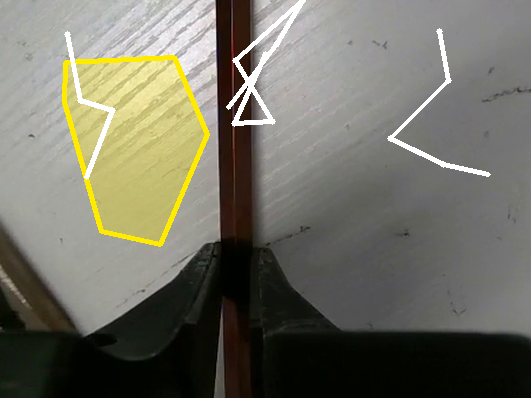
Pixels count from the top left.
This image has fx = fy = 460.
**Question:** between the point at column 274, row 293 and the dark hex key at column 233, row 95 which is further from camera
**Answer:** The dark hex key at column 233, row 95

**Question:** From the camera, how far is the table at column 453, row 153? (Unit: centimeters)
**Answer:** 14 centimeters

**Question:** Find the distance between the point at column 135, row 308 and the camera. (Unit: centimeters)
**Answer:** 9 centimeters

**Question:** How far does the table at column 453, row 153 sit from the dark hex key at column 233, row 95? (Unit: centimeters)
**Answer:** 7 centimeters

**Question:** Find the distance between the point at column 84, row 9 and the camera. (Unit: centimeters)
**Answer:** 14 centimeters

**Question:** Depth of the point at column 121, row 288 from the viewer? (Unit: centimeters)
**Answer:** 16 centimeters

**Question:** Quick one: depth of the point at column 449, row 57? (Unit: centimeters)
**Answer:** 14 centimeters

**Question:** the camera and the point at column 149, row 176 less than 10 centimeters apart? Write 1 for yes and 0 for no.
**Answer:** 0

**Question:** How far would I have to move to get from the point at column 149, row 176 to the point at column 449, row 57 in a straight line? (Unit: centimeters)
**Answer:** 10 centimeters

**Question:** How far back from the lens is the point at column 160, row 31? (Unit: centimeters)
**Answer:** 14 centimeters

